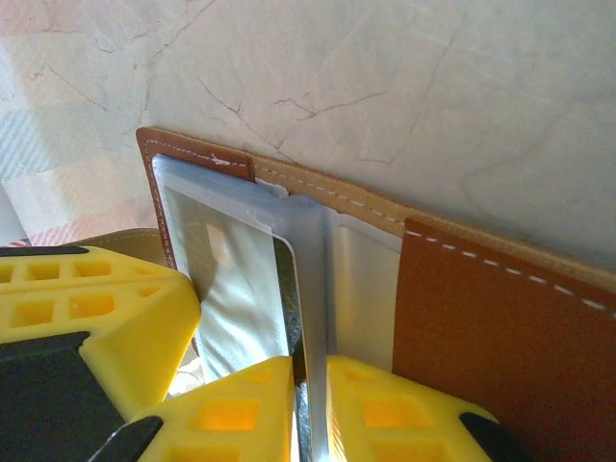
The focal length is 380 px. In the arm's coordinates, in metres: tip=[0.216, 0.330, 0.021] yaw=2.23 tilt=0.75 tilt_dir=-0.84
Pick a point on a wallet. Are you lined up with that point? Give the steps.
Wallet: pixel (501, 322)
Spot straight below the gripper: (309, 374)
Offset right in the picture ≈ 0.036 m
Offset up in the picture ≈ 0.034 m
Picture right, in the arm's axes = (cos(yaw), sin(yaw)) = (cos(2.23), sin(2.23)) = (-0.612, 0.790)
Picture up, in the arm's axes = (-sin(yaw), cos(yaw)) = (-0.790, -0.612)
Move = offset right × picture right + offset up × picture up = 0.036 × (-0.612, 0.790) + 0.034 × (-0.790, -0.612) = (-0.049, 0.008) m
Goal = tip + move = (0.216, 0.330) + (-0.049, 0.008) = (0.167, 0.338) m
Length of the move = √((-0.049)² + 0.008²) = 0.050 m
Lined up (within 0.02 m)? 0.050 ≥ 0.02, so no
